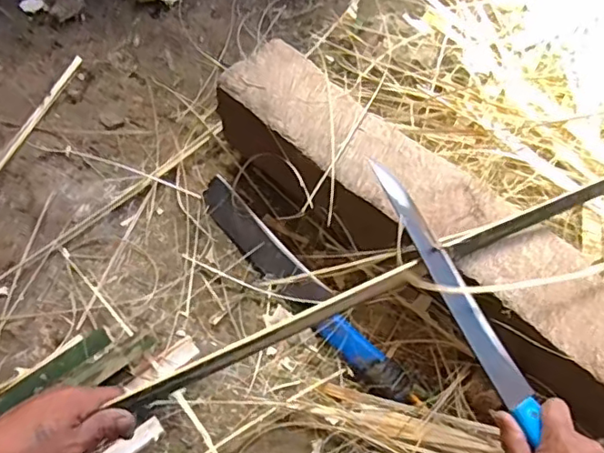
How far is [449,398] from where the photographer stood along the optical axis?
638 millimetres

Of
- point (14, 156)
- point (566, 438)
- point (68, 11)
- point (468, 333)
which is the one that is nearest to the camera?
point (566, 438)

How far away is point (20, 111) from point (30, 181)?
0.351 feet

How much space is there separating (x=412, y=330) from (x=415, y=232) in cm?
17.5

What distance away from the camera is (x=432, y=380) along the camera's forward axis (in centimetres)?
67.1

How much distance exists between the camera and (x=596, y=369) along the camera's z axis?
1.780 feet

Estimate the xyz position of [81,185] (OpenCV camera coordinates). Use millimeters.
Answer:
(-293, -55, 761)

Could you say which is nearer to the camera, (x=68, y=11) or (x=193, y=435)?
(x=193, y=435)

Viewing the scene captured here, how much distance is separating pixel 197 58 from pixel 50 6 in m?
0.251

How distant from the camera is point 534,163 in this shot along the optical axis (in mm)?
712

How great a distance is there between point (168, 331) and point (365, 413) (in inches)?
9.85

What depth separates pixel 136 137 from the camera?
0.811 metres

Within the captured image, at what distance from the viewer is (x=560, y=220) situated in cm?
67.8

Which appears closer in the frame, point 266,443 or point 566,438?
point 566,438

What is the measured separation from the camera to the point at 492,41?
0.868 meters

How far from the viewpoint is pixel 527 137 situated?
2.377 ft

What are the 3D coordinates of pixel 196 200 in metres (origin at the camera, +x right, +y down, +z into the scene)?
(-0.142, -0.035, 0.767)

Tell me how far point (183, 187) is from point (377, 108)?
29.0 centimetres

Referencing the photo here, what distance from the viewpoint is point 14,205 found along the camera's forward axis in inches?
29.14

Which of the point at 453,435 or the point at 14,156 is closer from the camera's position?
the point at 453,435

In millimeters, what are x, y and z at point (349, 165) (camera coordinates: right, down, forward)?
(54, -69, 645)

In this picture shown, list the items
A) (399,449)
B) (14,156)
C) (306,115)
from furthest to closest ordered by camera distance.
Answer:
(14,156), (306,115), (399,449)

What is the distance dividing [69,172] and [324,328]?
0.399m
